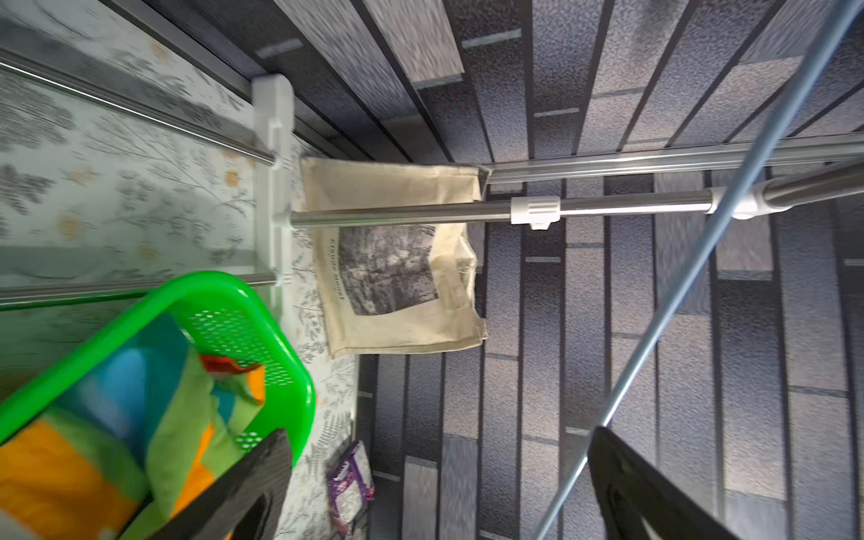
the green perforated plastic basket located at (204, 288) separation from fingertips	29.1 cm.
